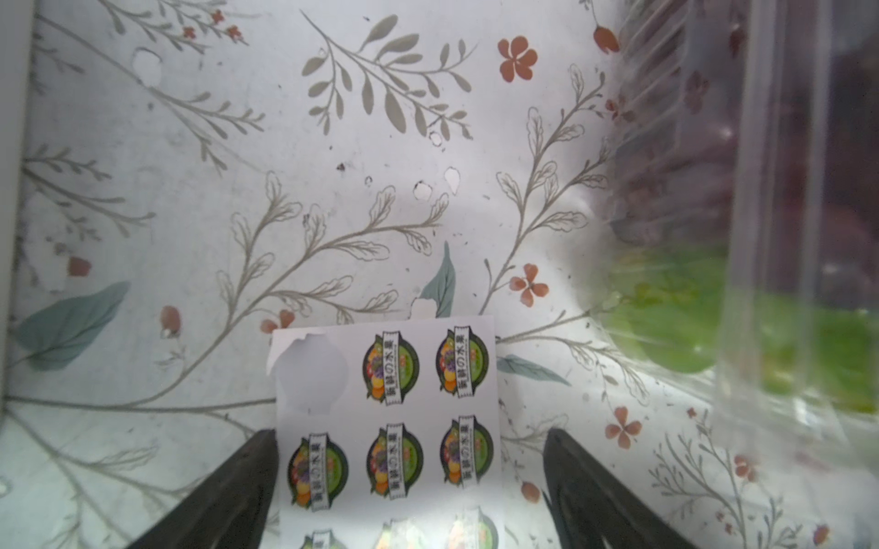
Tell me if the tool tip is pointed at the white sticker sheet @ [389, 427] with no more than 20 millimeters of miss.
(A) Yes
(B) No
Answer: A
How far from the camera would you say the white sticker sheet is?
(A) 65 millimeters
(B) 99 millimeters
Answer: B
